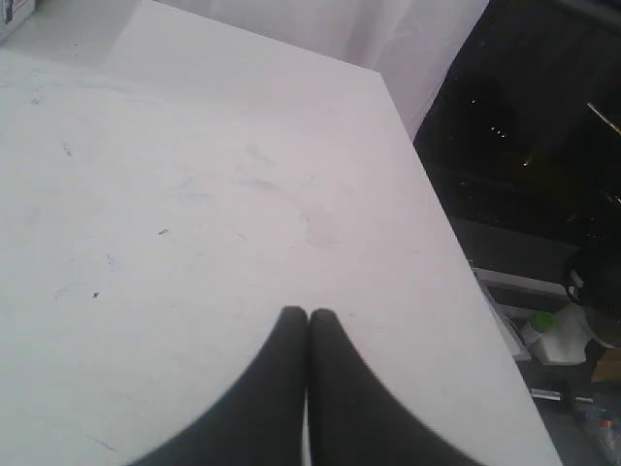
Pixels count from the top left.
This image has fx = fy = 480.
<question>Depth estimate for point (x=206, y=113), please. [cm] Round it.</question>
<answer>48 cm</answer>
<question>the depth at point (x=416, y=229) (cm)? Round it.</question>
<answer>44 cm</answer>
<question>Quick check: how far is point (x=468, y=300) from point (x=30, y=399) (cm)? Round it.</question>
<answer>30 cm</answer>
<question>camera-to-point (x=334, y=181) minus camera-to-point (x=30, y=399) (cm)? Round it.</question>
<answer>23 cm</answer>
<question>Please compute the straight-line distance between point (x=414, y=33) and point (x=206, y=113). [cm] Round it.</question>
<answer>48 cm</answer>
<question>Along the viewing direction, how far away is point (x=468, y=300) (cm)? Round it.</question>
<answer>38 cm</answer>
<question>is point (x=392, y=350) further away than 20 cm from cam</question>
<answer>yep</answer>
